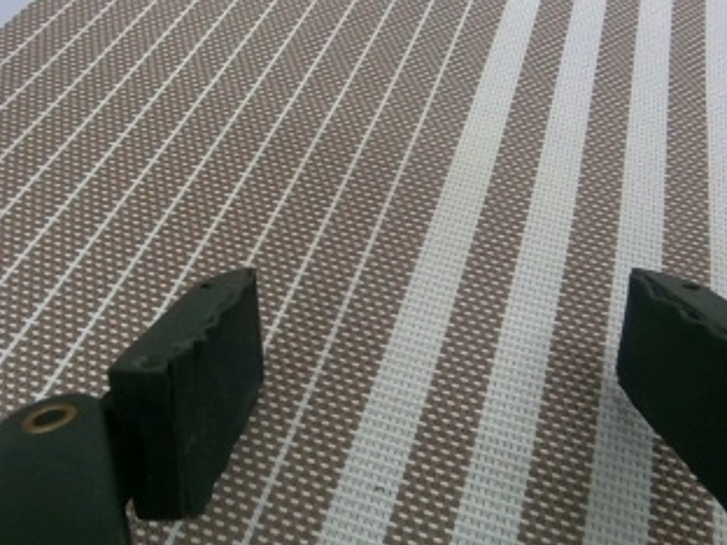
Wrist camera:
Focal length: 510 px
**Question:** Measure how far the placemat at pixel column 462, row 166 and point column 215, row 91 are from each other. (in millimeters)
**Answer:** 77mm

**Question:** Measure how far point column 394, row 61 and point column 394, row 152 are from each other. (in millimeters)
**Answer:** 39mm

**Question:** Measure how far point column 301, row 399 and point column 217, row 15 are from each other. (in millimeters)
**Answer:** 136mm

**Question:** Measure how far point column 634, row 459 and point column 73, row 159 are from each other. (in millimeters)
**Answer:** 153mm

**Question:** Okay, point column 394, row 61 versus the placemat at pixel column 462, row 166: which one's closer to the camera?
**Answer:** The placemat at pixel column 462, row 166

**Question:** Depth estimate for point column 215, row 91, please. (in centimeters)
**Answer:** 15.2cm

